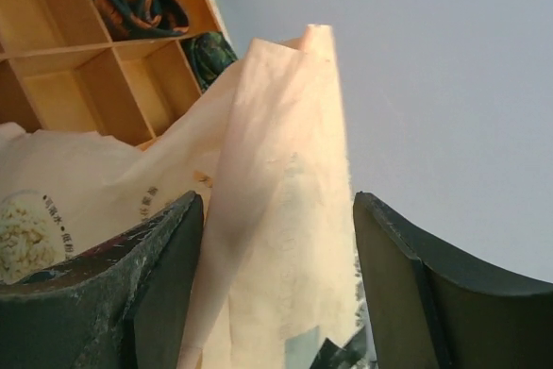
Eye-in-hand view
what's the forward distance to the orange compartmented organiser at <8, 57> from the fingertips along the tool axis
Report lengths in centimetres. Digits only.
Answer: 12.4
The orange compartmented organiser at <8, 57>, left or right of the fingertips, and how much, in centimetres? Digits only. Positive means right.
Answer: -17.2
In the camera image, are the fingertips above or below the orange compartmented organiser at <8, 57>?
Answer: below
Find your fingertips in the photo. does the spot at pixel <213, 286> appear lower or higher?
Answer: lower
